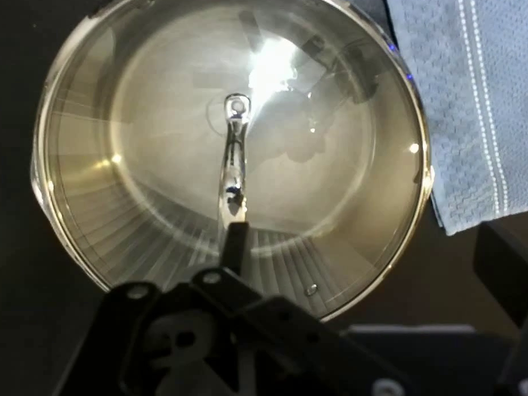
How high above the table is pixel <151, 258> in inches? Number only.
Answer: 1.8
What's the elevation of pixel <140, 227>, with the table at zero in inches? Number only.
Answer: 1.0
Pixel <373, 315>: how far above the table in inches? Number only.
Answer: 0.0
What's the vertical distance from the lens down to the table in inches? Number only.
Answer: 14.8
